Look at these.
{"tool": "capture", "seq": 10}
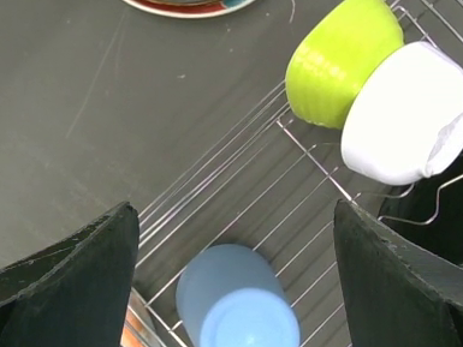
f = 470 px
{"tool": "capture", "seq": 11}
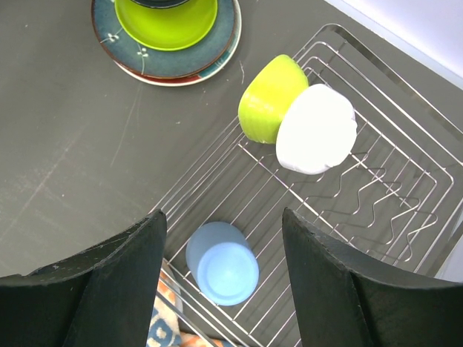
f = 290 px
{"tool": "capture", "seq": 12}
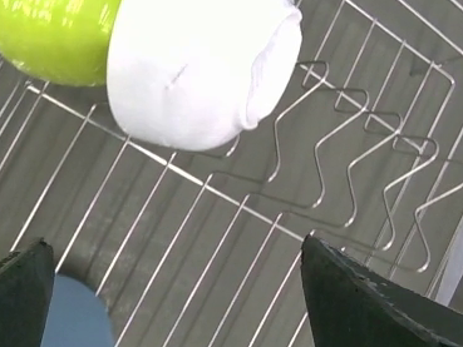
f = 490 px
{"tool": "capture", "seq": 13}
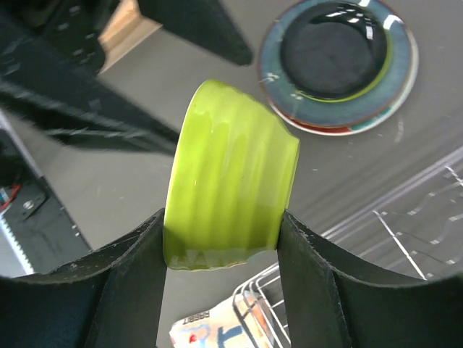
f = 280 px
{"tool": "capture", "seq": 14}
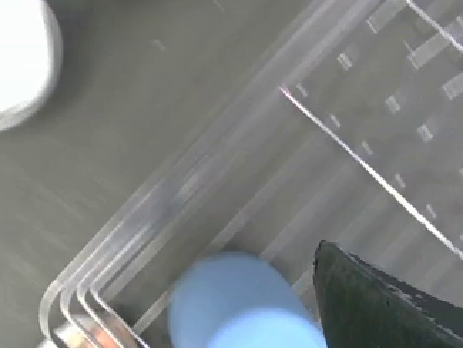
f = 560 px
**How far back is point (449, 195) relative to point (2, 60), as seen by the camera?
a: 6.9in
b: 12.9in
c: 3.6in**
c

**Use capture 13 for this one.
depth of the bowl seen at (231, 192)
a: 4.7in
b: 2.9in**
a

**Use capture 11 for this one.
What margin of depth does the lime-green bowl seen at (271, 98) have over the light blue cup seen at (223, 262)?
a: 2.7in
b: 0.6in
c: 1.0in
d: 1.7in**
d

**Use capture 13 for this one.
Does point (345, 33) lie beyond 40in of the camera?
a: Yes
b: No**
b

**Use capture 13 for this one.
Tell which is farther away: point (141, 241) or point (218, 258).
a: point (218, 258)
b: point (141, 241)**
a

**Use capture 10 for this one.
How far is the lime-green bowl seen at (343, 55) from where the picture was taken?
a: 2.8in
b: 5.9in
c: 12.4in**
c

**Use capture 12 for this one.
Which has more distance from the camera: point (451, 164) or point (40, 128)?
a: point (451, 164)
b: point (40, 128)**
a

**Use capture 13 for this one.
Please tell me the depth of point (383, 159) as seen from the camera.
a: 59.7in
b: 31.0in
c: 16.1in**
c

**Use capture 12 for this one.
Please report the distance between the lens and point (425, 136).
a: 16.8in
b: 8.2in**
a

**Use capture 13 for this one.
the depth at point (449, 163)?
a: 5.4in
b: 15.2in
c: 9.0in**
b

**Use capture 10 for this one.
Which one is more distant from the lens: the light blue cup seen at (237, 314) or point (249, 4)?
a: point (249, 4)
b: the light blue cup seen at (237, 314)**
a

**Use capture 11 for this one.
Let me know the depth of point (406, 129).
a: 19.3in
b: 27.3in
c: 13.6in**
a

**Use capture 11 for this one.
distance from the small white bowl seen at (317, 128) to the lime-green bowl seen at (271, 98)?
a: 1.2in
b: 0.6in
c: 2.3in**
c

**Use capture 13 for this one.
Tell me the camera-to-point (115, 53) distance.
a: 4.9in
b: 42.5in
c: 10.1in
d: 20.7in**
d

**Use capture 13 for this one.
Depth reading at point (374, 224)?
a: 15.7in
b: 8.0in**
a

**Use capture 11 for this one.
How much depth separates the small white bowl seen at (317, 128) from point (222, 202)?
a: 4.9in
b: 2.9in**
a

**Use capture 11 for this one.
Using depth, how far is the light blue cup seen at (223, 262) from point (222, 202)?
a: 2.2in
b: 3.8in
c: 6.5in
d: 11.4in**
c

